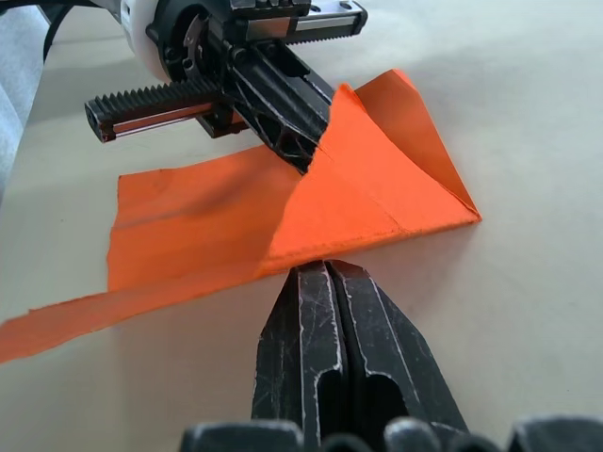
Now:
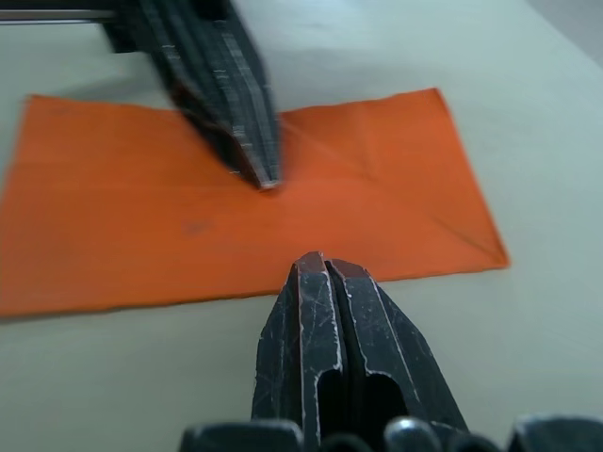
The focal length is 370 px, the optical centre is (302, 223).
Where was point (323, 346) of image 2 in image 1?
on the gripper
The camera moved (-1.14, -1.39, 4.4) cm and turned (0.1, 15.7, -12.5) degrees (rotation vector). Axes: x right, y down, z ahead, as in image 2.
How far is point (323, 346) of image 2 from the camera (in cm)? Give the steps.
Match in image 1: it moves with the camera, so can't triangulate
Depth ≈ 6.1 cm
